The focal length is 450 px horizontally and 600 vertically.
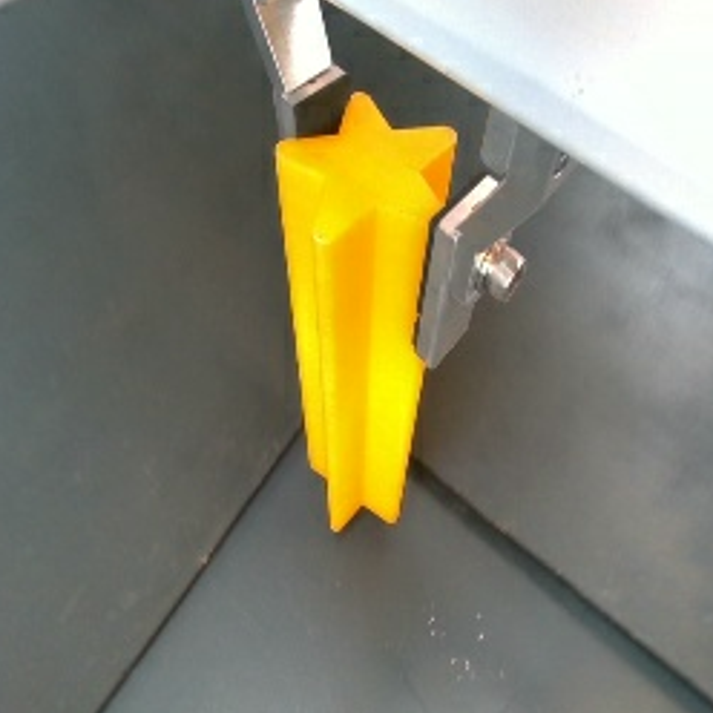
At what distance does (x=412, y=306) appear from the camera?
0.450 feet

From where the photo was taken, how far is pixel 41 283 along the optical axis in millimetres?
195

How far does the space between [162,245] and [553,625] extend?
0.816ft

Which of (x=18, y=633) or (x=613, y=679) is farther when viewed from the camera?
(x=613, y=679)

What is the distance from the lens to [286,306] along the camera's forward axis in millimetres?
271

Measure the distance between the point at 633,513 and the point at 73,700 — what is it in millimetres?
271

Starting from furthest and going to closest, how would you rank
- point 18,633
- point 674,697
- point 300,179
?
point 674,697 → point 18,633 → point 300,179

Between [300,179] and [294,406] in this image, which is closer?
[300,179]

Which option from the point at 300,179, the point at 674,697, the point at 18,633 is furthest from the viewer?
the point at 674,697

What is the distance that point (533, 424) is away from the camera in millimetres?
237

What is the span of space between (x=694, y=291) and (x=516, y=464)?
0.332ft

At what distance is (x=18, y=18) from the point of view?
7.55 inches

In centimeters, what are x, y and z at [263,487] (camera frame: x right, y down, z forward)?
(-5.5, 5.8, 26.5)

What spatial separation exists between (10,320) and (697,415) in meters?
0.31

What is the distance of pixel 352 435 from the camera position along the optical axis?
187mm

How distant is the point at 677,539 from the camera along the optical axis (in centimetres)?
21.3

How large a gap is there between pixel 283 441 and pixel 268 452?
0.035 ft

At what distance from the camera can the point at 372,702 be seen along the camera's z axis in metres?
0.21

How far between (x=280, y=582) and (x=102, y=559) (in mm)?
88

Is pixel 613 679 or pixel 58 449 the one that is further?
pixel 613 679

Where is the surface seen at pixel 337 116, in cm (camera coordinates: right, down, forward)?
(-0.6, -5.7, 14.3)

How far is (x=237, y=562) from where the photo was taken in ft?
0.80

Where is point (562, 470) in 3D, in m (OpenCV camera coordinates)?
(0.105, 0.044, 0.232)
